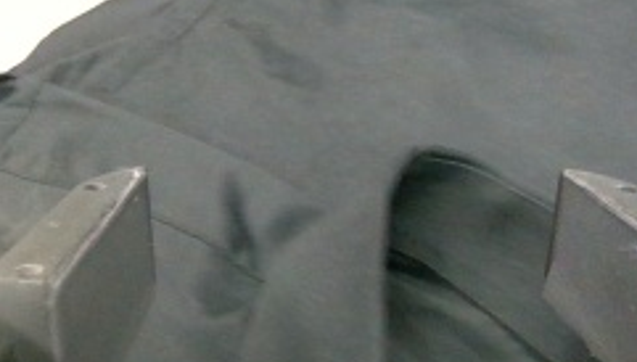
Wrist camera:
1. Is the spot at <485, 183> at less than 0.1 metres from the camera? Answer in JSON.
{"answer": false}
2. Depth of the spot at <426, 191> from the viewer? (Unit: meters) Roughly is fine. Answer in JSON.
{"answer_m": 0.17}
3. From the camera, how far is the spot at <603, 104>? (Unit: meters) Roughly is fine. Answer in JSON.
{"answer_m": 0.19}
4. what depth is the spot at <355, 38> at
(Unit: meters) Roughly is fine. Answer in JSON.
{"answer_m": 0.21}
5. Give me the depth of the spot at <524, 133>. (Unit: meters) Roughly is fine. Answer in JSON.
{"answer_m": 0.18}
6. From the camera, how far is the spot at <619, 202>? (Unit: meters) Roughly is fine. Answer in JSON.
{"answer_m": 0.08}
